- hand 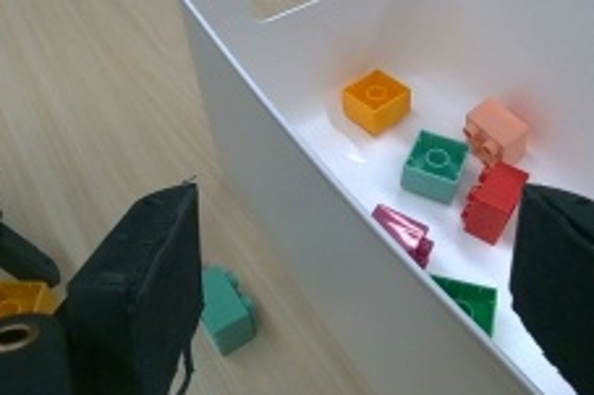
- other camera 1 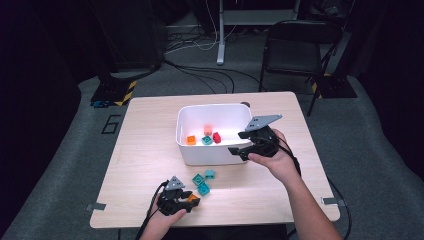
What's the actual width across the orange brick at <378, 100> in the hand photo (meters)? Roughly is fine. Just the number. 0.04
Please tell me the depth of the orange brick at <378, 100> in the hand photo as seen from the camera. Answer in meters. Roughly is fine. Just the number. 0.35
